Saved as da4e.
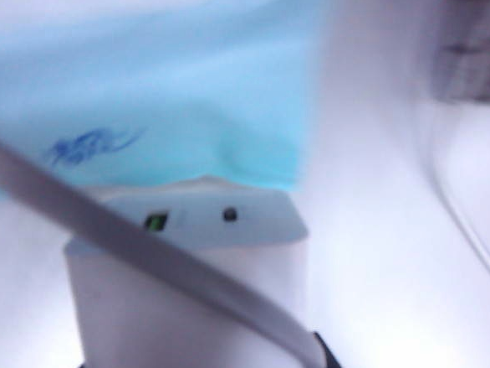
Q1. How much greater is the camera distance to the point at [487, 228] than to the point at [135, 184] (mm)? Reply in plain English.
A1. Approximately 22 mm.

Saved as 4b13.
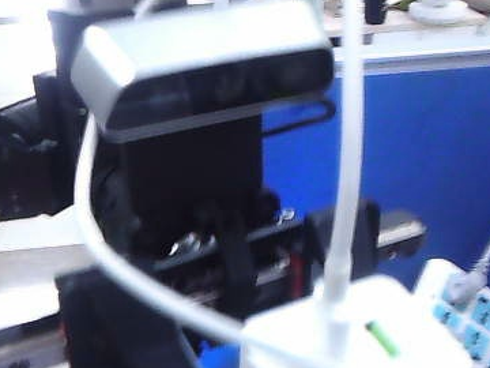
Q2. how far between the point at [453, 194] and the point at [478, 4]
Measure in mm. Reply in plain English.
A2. Straight line: 1867 mm.

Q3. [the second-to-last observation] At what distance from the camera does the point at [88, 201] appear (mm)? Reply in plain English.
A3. It's roughly 149 mm from the lens.

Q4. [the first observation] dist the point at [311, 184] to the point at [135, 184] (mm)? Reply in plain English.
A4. Estimated: 70 mm.

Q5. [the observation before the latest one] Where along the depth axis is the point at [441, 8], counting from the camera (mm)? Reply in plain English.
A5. 143 mm.

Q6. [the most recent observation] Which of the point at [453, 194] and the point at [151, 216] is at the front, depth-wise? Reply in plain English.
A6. The point at [151, 216] is closer to the camera.

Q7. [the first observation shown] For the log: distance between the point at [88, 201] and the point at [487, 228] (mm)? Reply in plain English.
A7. That's roughly 172 mm.

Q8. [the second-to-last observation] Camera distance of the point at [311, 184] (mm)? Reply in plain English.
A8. 155 mm, roughly.

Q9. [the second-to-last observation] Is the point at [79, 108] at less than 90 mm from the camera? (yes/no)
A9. no

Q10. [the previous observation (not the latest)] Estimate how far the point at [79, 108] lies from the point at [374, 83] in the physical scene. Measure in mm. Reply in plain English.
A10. Approximately 112 mm.

